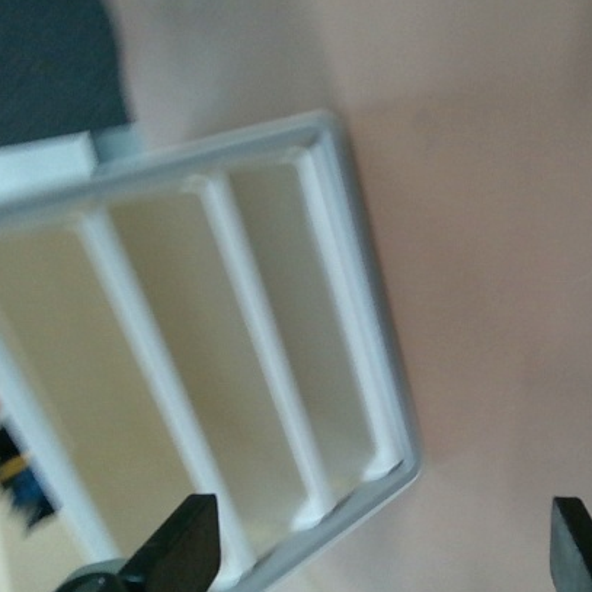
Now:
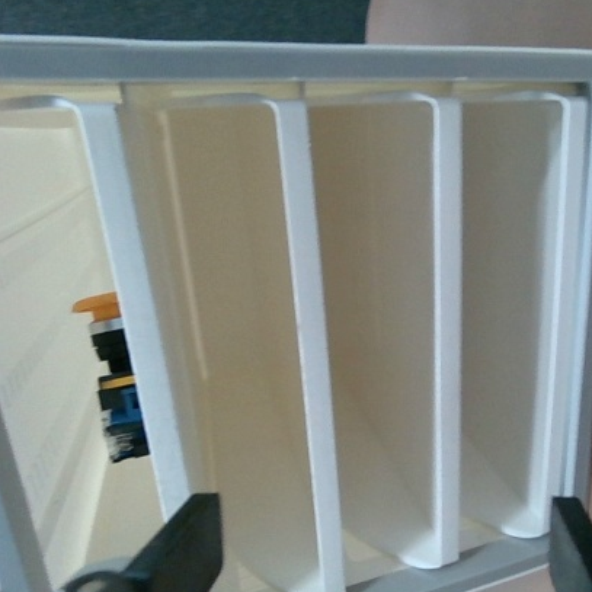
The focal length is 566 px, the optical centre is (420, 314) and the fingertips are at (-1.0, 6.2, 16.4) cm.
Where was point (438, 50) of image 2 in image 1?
[195, 149]
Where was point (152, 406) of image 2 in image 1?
[53, 467]
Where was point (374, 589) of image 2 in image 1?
[276, 554]
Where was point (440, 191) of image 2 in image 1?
[231, 241]
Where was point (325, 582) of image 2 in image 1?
[235, 562]
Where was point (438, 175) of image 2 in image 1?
[227, 232]
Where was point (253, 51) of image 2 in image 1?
[52, 185]
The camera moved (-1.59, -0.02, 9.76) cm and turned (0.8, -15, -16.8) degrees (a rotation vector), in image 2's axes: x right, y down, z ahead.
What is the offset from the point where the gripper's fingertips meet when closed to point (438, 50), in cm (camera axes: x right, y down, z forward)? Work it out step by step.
Same point in image 1: (195, 149)
Lens distortion: small
With the camera's turn undone = (195, 149) rotated by (-0.8, 15, 16.8) degrees = (404, 132)
Shift in y = 132 - 50 = 82 px
Pixels from centre = 132 - 314 = -182 px
Depth = (focal length * move down - pixels from centre * move ahead) / shift = (566 * (-0.02) - (-182) * 9.76) / 82 = (-11.32 - (-1776.32)) / 82 = 1765 / 82 = 21.5 cm
Right of the camera = (x - centre x) * depth / focal length = (438 - 420) * 21.5 / 566 = 0.7 cm
Down from the camera = (y - centre y) * depth / focal length = (50 - 314) * 21.5 / 566 = -10.0 cm
Offset = (right, down, depth) - fingertips = (0.7, -10.0, 21.5) - (-1.0, 6.2, 16.4) = (1.7, -16.2, 5.1) cm
Between the fingers? no
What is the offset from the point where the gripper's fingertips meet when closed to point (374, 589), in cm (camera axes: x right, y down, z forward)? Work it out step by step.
Same point in image 1: (276, 554)
Lens distortion: small
With the camera's turn undone = (276, 554) rotated by (-0.8, 15, 16.8) degrees = (364, 523)
Shift in y = 523 - 589 = -66 px
Pixels from centre = 523 - 314 = 209 px
Depth = (focal length * move down - pixels from centre * move ahead) / shift = (566 * (-0.02) - 209 * 9.76) / (-66) = (-11.32 - 2039.84) / (-66) = -2051.16 / (-66) = 31.1 cm
Right of the camera: about -2.6 cm
Down from the camera: about 15.3 cm
Offset = (right, down, depth) - fingertips = (-2.6, 15.3, 31.1) - (-1.0, 6.2, 16.4) = (-1.6, 9.1, 14.7) cm
Between the fingers? no
